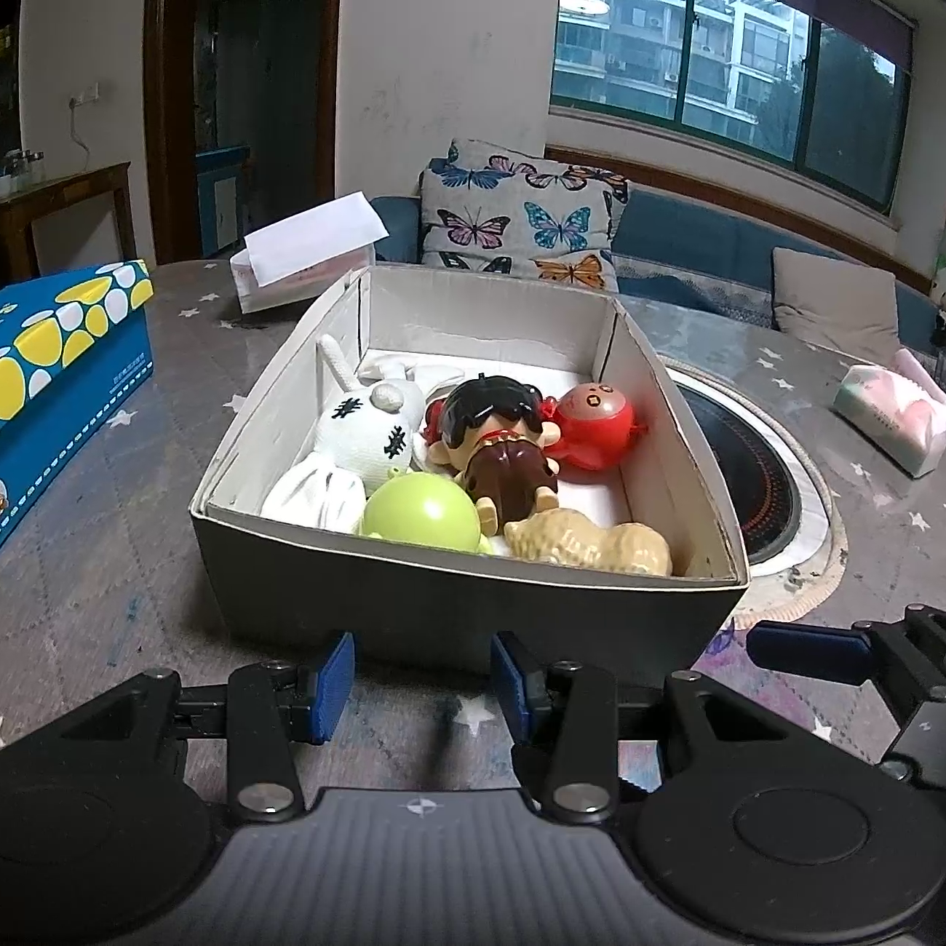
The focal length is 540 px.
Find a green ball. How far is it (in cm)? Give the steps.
Location: (421, 514)
Edge pixels: (367, 500), (478, 517)
Span in the image = √((478 - 367)² + (517 - 500)²) = 112 px
Real span ≈ 4.5 cm
Distance = focal length · real span / span in the image = 540 · 4.5 / 112 = 21.7 cm
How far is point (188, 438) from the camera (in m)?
0.324
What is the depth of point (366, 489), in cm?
25.0
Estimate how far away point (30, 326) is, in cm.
24.6
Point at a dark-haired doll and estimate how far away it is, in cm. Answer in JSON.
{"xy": [498, 444], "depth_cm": 24.2}
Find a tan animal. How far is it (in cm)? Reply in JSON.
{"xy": [589, 546], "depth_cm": 21.2}
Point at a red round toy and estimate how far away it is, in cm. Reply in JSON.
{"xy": [596, 426], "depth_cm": 27.8}
